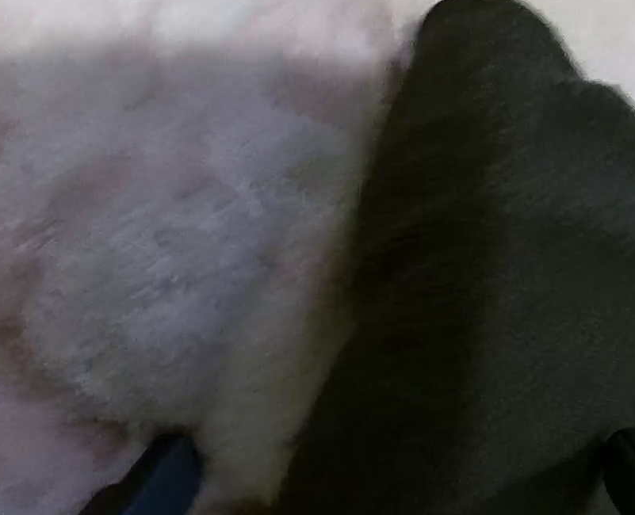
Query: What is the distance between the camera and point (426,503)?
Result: It's roughly 3.3 inches from the lens.
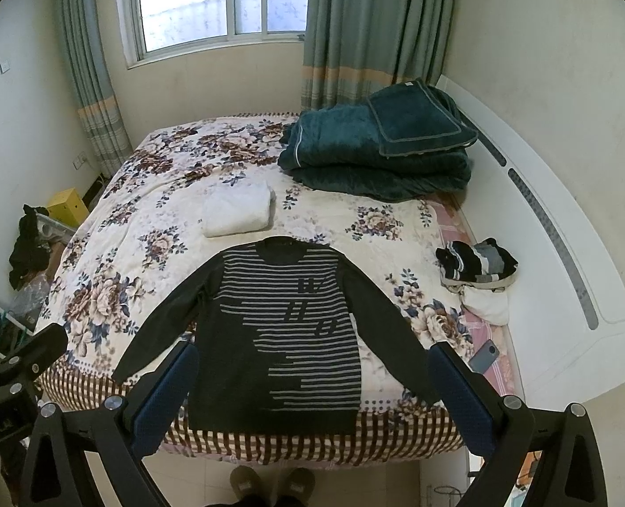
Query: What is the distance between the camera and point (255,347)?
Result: It's roughly 27.3 inches from the lens.
